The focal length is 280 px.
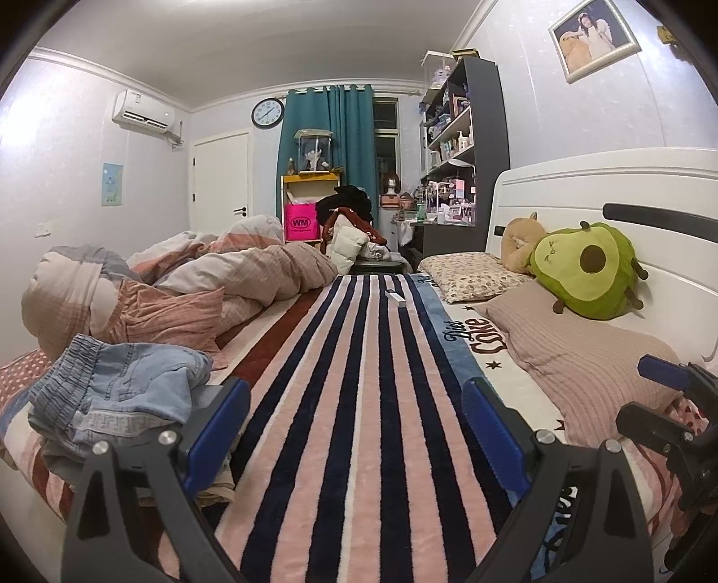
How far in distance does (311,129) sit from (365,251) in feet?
5.184

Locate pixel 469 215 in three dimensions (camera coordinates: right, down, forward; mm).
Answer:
(720, -557, 1602)

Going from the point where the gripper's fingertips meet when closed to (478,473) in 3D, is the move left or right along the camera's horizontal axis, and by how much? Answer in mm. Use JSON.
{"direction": "right", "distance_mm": 160}

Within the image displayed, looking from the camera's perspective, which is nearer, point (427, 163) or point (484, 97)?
point (484, 97)

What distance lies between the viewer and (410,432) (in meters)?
0.382

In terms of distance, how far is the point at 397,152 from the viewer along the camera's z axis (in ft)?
9.419

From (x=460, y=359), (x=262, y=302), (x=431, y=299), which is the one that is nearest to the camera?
(x=460, y=359)

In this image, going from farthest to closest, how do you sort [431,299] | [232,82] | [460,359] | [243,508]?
1. [232,82]
2. [431,299]
3. [460,359]
4. [243,508]

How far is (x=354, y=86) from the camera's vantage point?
2.494 meters

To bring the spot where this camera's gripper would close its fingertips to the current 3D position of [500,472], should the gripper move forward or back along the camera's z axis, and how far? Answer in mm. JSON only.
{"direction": "back", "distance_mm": 58}

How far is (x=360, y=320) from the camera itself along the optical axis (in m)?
0.861

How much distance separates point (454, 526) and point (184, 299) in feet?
2.220

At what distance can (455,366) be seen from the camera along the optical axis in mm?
575

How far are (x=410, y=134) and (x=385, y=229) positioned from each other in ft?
4.029

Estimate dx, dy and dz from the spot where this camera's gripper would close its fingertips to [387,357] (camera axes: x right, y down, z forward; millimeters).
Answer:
(71, 96, 501)

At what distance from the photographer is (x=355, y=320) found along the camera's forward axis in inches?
33.94

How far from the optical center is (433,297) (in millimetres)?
1055

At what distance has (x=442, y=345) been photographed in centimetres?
67.2

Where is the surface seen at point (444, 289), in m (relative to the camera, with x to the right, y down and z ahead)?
(0.344, -0.048, 1.044)

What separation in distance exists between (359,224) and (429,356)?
1723 millimetres

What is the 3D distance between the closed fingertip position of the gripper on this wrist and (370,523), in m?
0.232

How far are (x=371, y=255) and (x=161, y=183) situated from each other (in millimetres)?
2630

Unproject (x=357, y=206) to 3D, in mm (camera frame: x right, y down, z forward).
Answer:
(6, -796, 2214)

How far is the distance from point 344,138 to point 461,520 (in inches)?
128.08

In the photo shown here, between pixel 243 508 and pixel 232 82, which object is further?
pixel 232 82

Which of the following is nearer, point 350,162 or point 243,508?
point 243,508

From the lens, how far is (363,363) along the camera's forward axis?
609 millimetres
